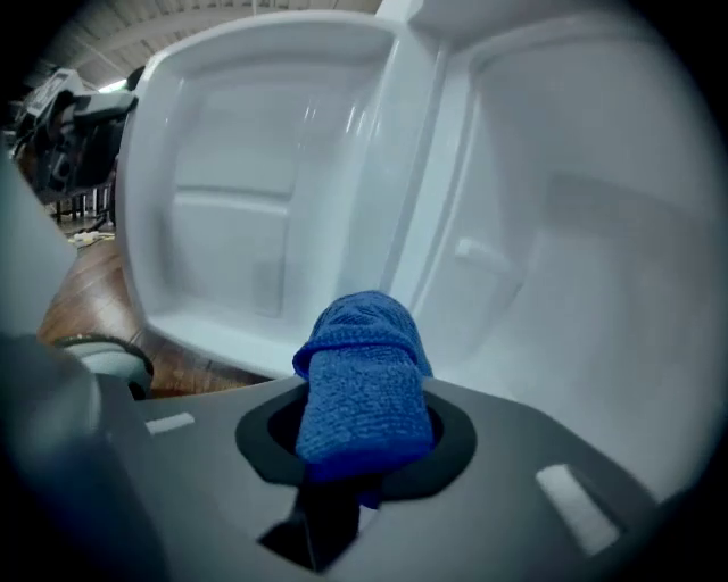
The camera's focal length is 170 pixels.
For the spot at column 448, row 426 versus the spot at column 433, row 384, the deeper object is the spot at column 433, row 384.
As the crow flies, the spot at column 448, row 426 to the spot at column 281, row 387 is 75mm.
The Euclidean distance from the spot at column 433, row 384 to the spot at column 325, row 432 measures 55mm.
Between the spot at column 325, row 432 and the spot at column 281, row 387, the one that lies farther from the camera is the spot at column 281, row 387.
